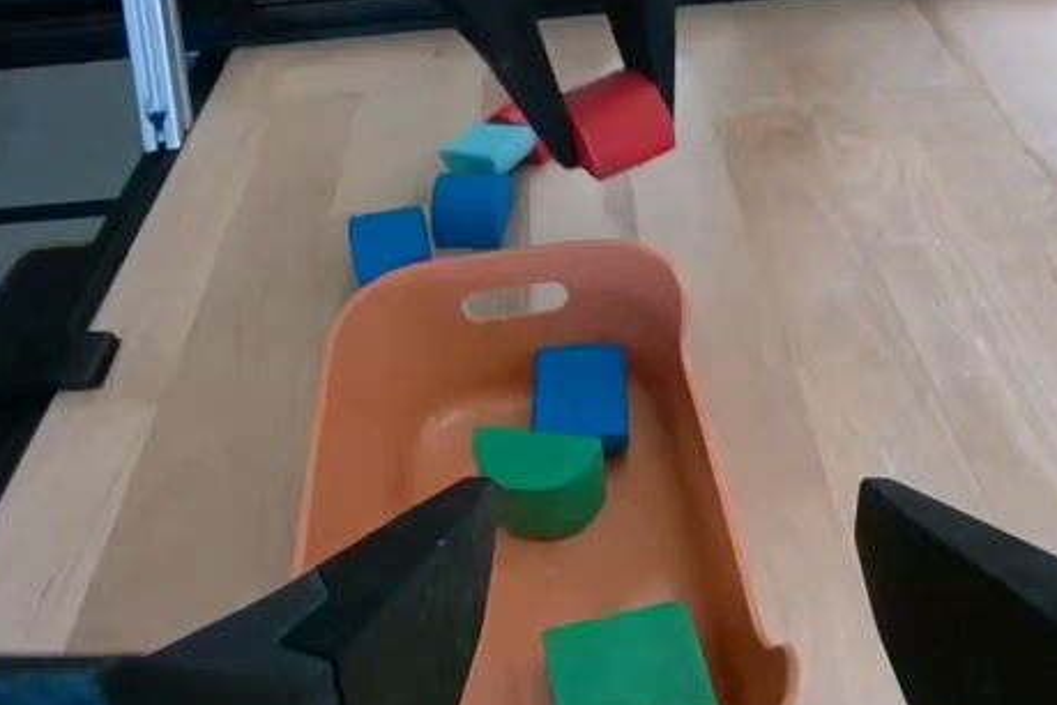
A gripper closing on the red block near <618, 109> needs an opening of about 3.0 centimetres.
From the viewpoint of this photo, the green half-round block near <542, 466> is 21.8 centimetres away.
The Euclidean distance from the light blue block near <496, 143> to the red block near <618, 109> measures 12.2 centimetres.
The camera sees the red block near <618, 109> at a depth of 23.1 centimetres.
